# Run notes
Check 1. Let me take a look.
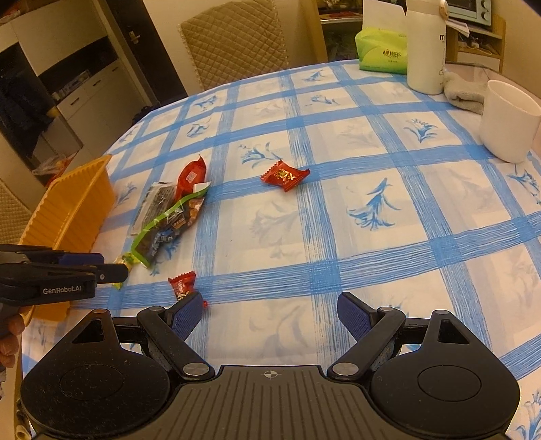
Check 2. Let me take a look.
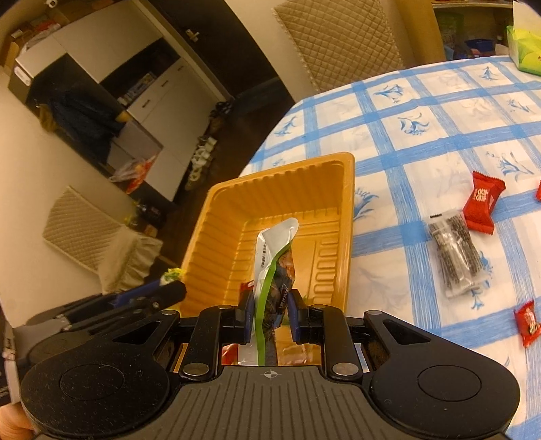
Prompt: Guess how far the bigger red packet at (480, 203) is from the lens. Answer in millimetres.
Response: approximately 195 millimeters

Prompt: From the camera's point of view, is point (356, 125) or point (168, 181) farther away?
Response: point (168, 181)

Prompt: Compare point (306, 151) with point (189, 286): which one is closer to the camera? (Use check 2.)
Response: point (189, 286)

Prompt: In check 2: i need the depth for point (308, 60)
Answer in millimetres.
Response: approximately 931 millimeters

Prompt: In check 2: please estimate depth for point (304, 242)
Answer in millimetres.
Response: approximately 319 millimeters

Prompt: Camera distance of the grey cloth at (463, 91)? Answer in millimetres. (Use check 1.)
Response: approximately 276 millimeters

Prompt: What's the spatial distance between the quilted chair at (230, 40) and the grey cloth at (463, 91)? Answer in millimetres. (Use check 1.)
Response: approximately 983 millimeters

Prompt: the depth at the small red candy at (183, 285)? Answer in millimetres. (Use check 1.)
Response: approximately 206 millimeters

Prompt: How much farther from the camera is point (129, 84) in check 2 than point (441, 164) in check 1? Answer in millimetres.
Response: 1743 millimeters

